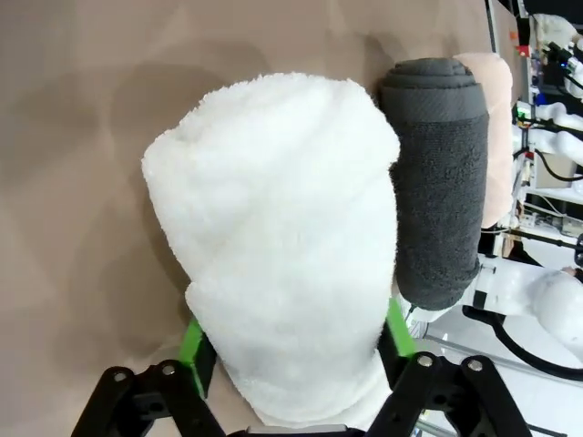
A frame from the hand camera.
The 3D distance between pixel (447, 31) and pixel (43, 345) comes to 0.46 m.
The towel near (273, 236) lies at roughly 0.09 m from the camera.
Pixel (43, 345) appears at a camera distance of 0.09 m.
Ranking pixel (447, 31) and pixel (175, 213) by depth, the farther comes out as pixel (447, 31).
